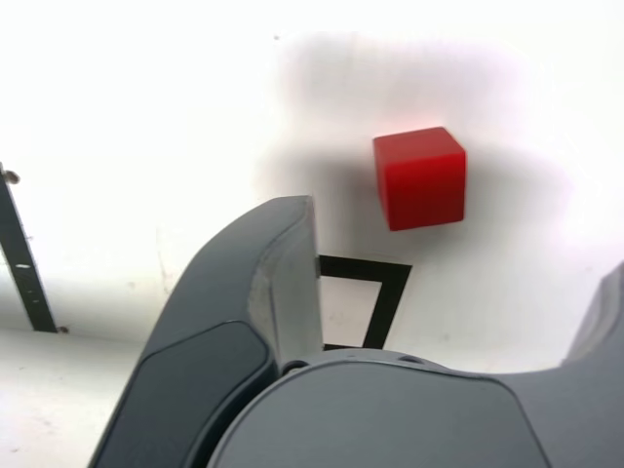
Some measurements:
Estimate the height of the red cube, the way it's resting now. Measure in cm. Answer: approximately 4.0 cm
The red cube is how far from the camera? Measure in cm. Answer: approximately 18.9 cm
